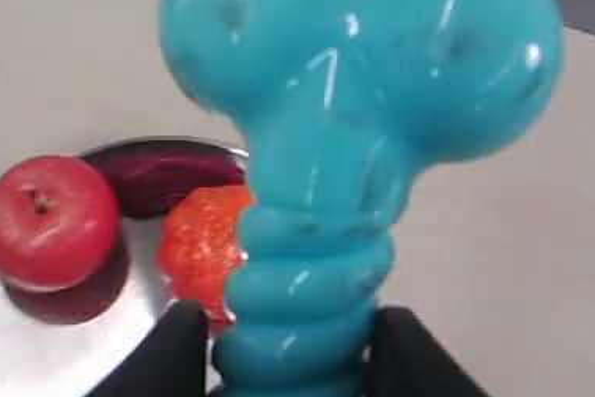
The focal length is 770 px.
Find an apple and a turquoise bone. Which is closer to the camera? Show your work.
Apple: at (48, 222), depth ≈ 44.6 cm
Turquoise bone: at (312, 260), depth ≈ 11.0 cm
Compare the depths: 11.0 < 44.6
Closer: turquoise bone
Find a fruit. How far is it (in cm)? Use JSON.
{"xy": [202, 248], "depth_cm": 45.7}
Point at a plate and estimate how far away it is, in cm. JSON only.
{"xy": [32, 364], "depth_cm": 47.8}
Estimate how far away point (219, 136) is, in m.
0.563
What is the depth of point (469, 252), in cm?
53.4
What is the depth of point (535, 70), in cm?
10.6
